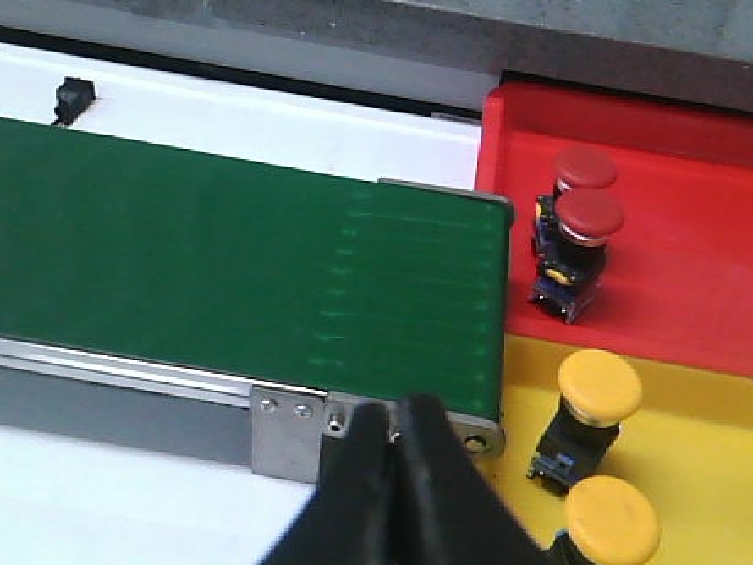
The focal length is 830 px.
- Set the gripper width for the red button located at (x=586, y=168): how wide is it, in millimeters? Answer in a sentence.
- To grasp the red button located at (x=586, y=168), the gripper must open about 35 millimeters.
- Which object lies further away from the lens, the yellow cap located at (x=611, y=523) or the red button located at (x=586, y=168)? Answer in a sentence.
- Checking the yellow cap located at (x=611, y=523) against the red button located at (x=586, y=168), the farther from the camera turns out to be the red button.
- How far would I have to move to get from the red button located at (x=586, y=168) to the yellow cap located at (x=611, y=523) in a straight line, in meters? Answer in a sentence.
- Measured in 3D, the distance from the red button located at (x=586, y=168) to the yellow cap located at (x=611, y=523) is 0.226 meters.
